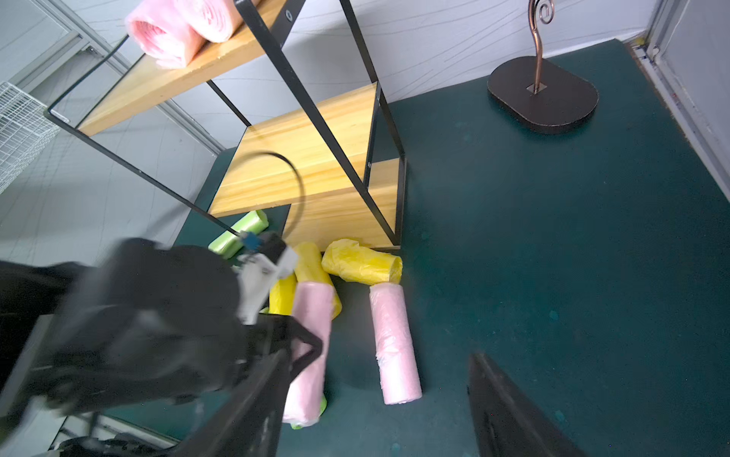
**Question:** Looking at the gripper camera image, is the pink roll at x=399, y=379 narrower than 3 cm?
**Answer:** no

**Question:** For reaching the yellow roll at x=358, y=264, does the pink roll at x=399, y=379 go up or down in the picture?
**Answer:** up

